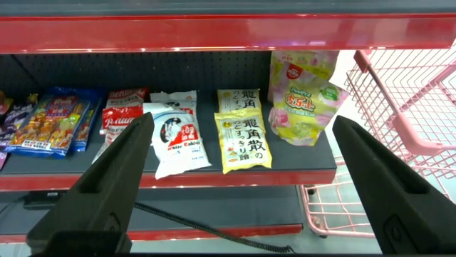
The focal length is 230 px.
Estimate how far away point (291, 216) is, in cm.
88.6
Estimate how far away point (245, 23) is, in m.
0.257
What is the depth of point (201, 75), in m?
0.701
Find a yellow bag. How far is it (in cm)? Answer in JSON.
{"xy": [244, 147], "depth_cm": 60.3}
